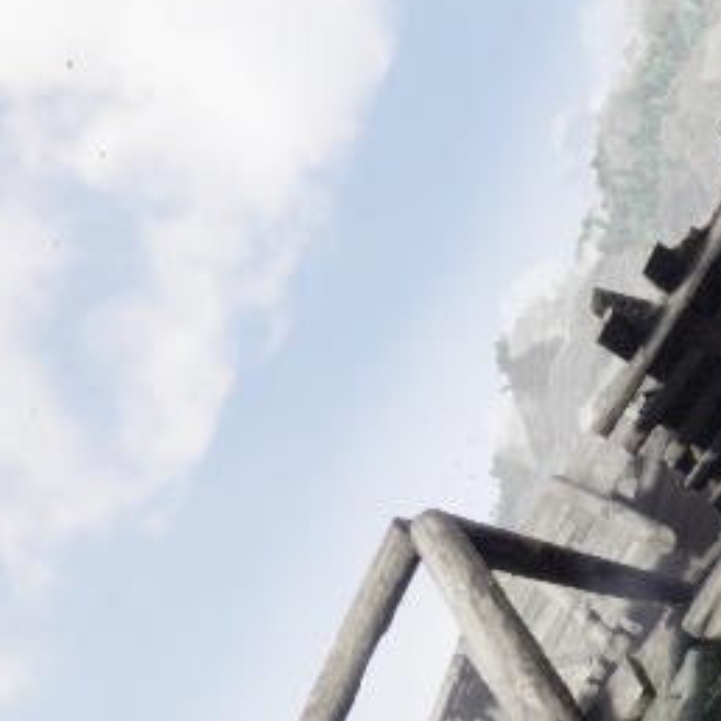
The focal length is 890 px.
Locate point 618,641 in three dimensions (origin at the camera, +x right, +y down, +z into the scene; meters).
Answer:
(4.88, 5.29, 15.79)

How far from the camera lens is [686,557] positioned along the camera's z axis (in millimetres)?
16562

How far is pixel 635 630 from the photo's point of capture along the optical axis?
15619 mm

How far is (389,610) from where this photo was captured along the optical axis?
8.91 meters

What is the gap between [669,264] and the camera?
8.93 m

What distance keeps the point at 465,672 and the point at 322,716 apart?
46.5 ft

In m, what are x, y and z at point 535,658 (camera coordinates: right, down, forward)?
(1.26, 2.13, 6.09)

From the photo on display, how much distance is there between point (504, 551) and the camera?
927cm

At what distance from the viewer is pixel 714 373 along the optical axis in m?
10.00

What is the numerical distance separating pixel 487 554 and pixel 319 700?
2278mm

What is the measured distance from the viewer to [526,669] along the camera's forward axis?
598 centimetres

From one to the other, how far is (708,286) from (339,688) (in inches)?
229

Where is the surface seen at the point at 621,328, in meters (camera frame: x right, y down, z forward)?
(2.74, -0.33, 8.98)

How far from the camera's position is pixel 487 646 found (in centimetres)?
647

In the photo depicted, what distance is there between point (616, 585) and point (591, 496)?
8.98 m

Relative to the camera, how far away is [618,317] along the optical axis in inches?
351
